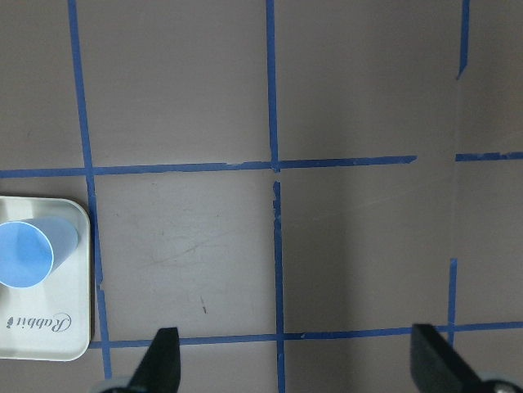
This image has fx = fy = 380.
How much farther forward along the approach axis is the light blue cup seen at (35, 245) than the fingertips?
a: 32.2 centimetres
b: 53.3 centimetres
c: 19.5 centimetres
a: 32.2 centimetres
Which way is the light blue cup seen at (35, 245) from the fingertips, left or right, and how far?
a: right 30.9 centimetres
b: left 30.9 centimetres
b: left 30.9 centimetres
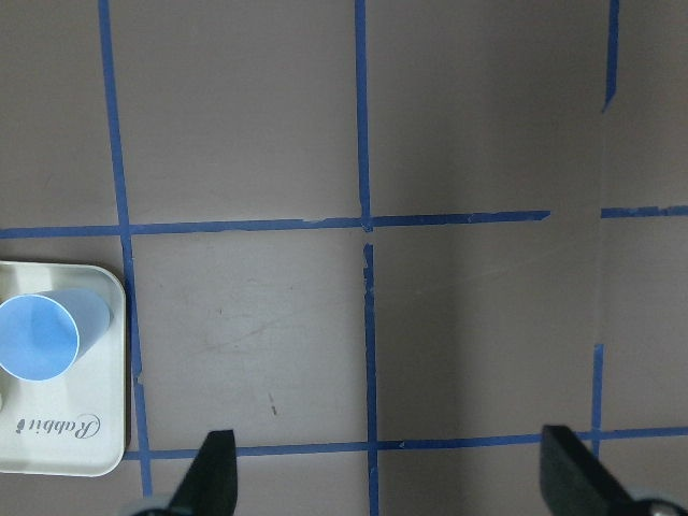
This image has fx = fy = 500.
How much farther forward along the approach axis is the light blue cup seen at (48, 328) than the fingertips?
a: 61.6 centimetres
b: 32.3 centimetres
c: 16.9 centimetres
b: 32.3 centimetres
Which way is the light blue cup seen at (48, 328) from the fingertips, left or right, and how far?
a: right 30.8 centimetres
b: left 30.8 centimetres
b: left 30.8 centimetres
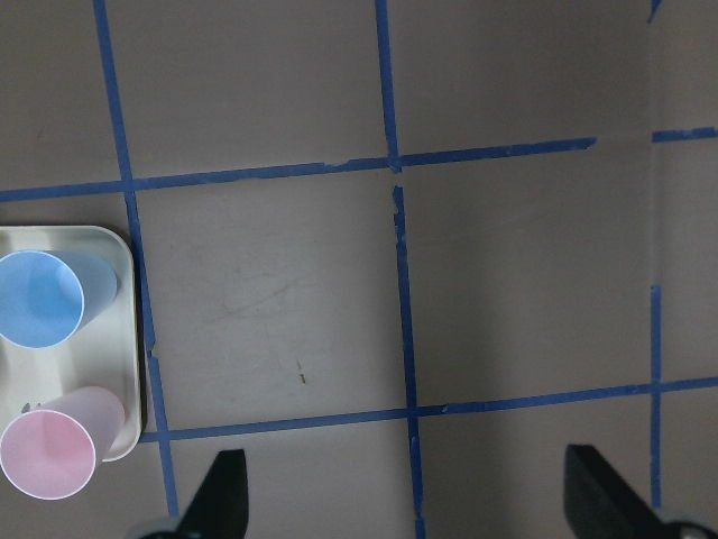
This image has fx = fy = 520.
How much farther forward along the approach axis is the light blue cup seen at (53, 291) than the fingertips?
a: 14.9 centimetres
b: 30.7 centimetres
b: 30.7 centimetres
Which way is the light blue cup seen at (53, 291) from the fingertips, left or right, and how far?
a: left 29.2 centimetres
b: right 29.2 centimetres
a: left 29.2 centimetres
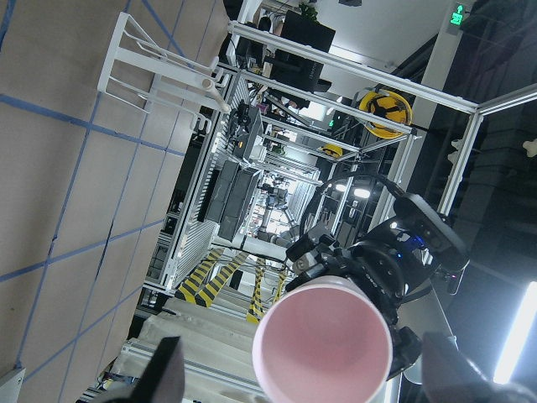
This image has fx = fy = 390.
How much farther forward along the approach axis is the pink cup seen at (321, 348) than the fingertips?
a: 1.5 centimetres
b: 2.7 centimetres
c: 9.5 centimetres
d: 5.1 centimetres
c: 9.5 centimetres
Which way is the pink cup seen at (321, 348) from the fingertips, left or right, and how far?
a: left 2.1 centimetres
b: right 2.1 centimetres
b: right 2.1 centimetres
